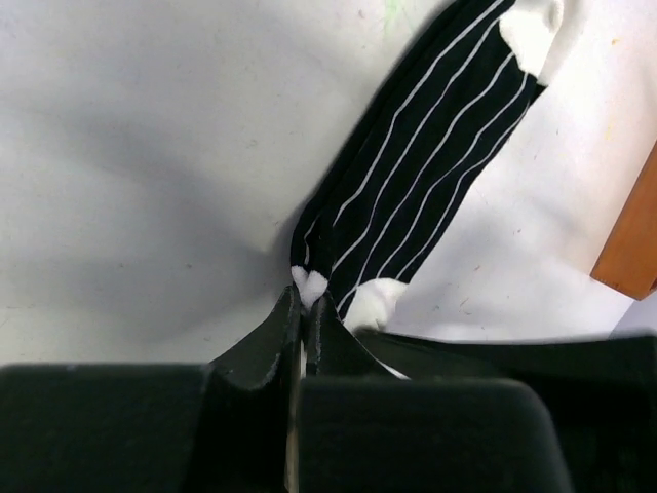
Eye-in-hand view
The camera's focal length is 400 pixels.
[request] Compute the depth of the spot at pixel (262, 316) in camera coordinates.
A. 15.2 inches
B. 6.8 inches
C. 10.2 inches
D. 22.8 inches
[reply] B
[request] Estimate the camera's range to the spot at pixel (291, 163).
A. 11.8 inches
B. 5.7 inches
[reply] B
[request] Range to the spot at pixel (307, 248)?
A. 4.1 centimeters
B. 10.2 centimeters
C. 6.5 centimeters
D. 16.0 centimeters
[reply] D
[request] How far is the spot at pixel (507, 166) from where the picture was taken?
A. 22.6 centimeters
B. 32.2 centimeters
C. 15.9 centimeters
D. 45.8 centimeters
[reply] A
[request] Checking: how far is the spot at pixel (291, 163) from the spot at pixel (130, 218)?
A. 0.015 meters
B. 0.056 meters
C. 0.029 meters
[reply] B
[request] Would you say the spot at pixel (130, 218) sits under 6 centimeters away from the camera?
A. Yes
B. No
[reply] B
